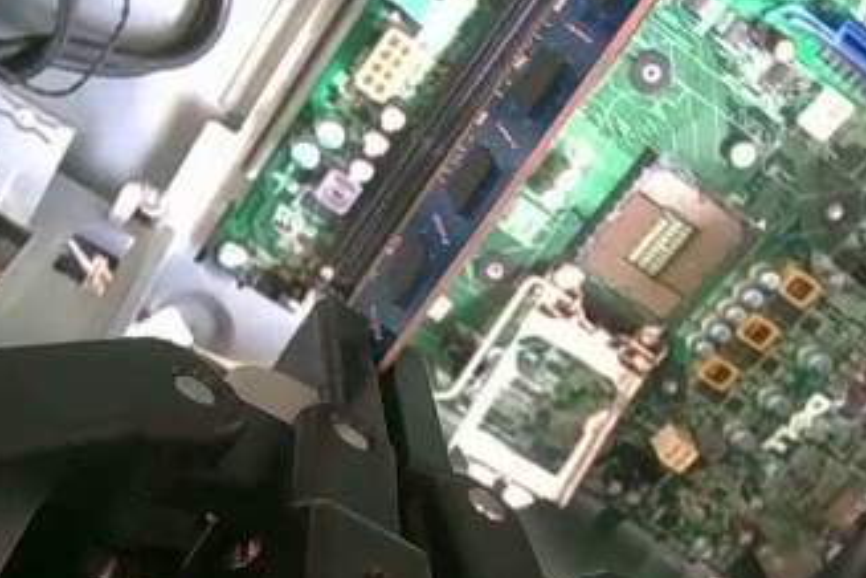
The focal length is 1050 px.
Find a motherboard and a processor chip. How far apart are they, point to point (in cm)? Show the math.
Motherboard: pixel (740, 165), depth: about 31.5 cm
Processor chip: pixel (671, 237), depth: about 33.1 cm
Difference in the image plane: about 2.5 cm
Depth difference = 33.1 - 31.5 = 1.6 cm
Total distance = sqrt(difference in the image plane^2 + depth difference^2) = sqrt(2.5^2 + 1.6^2) = 3.0 cm
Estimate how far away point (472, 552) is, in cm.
11.3
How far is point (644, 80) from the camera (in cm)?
30.8
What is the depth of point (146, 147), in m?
0.34
